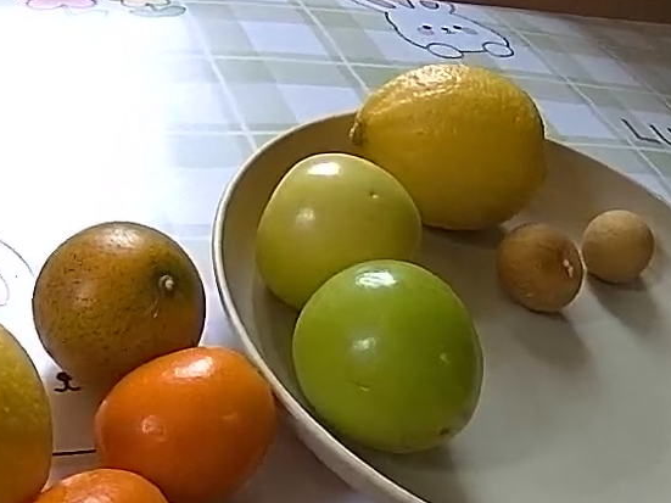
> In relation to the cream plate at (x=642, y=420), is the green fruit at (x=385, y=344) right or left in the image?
left
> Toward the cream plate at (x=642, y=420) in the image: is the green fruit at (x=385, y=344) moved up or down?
down
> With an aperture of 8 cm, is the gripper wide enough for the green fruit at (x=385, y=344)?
Yes.
